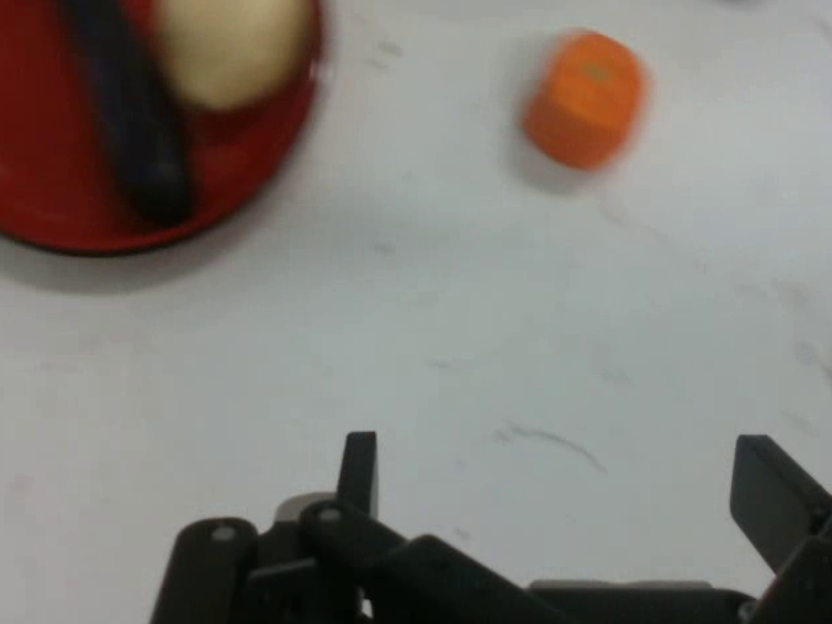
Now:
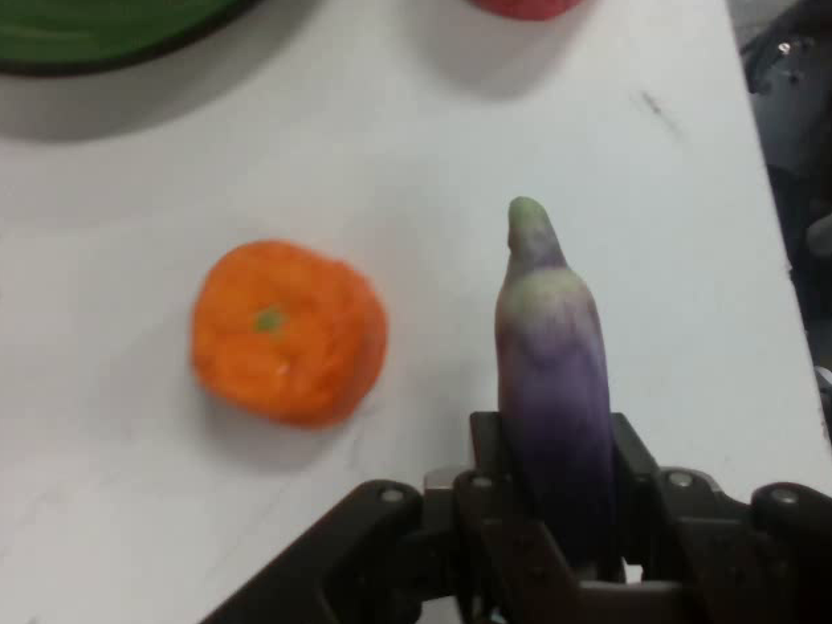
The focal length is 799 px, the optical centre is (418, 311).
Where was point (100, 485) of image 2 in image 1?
[438, 162]
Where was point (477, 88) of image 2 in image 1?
out of view
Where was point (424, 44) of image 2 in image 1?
out of view
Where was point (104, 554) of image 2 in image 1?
[431, 202]
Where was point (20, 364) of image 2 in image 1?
[405, 81]
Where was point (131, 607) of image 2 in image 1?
[441, 236]
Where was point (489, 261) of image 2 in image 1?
[711, 86]
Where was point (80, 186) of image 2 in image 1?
out of view
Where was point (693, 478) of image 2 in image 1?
on the gripper
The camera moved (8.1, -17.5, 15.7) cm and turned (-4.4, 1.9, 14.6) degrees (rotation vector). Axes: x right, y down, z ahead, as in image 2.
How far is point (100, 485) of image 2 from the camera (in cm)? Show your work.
Same point in image 1: (438, 162)
Lens distortion: small
With the camera's turn undone = (438, 162) rotated by (4.4, -1.9, -14.6) degrees = (365, 101)
Parallax in y = 101 - 485 = -384 px
Pixels from centre = 101 - 311 = -210 px
Depth = (focal length * move down - pixels from centre * move ahead) / parallax = (799 * (-17.5) - (-210) * 15.7) / (-384) = (-13982.5 - (-3297)) / (-384) = -10685.5 / (-384) = 27.8 cm
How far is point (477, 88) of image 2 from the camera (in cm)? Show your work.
Same point in image 1: out of view, so can't triangulate
Depth by eye: about 28.6 cm
